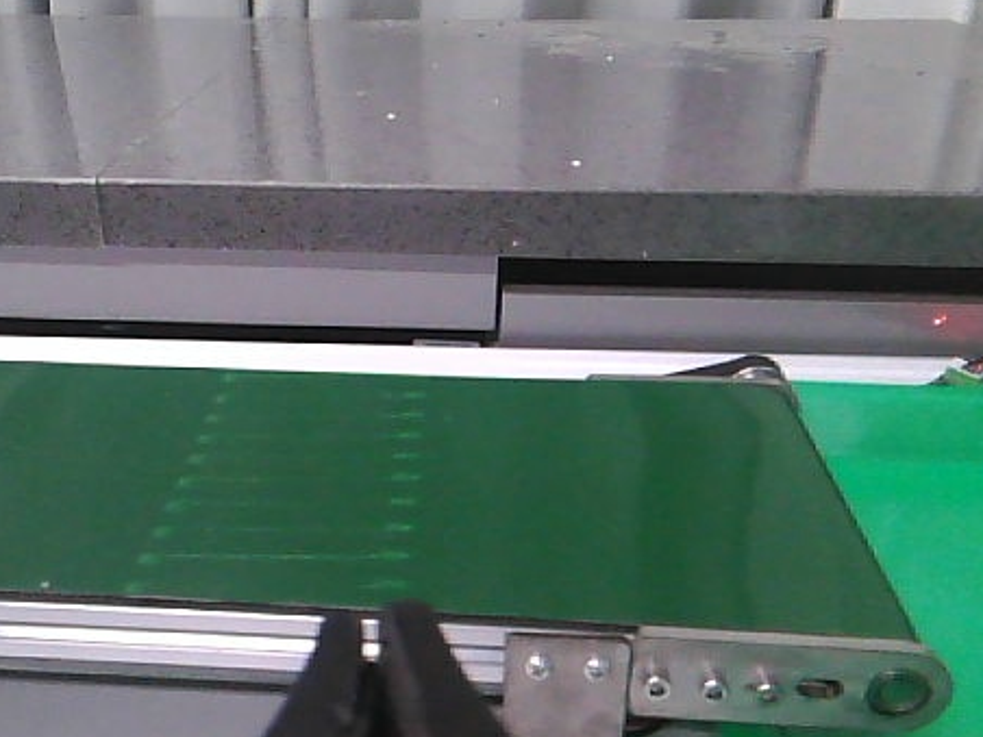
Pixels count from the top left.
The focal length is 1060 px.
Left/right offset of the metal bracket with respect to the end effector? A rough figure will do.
51 mm to the right.
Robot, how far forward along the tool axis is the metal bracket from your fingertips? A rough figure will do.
147 mm.
